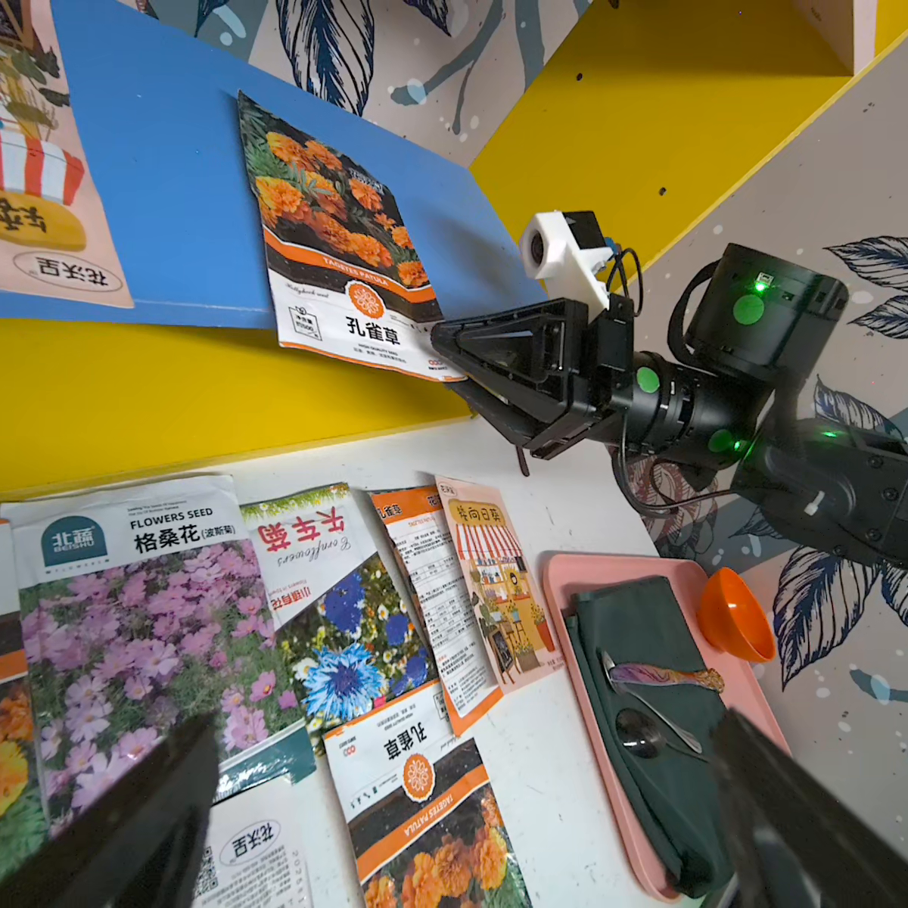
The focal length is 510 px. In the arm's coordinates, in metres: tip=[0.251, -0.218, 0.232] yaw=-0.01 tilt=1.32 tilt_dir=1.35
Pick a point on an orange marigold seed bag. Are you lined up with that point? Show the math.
Orange marigold seed bag: at (339, 235)
Where the gripper would land if lowered straight down: (131, 870)
Error right in the image: about -0.039 m (measured in the arm's xy plane; from this camera angle, the point appears right of the landing spot)
Error up in the image: about 0.258 m
Image right, in the arm's axes = (cos(yaw), sin(yaw)) = (cos(-0.01), sin(-0.01)) = (1.000, -0.010)
Image up, in the arm's axes = (-sin(yaw), cos(yaw)) = (0.010, 1.000)
Move = error right * image right + error up * image up = -0.039 * (1.000, -0.010) + 0.258 * (0.010, 1.000) = (-0.036, 0.258) m
New position = tip + move = (0.251, -0.218) + (-0.036, 0.258) = (0.215, 0.040) m
Distance to move = sqrt((-0.036)^2 + 0.258^2) = 0.260 m
Lined up (within 0.02 m)? 0.260 >= 0.02, so no
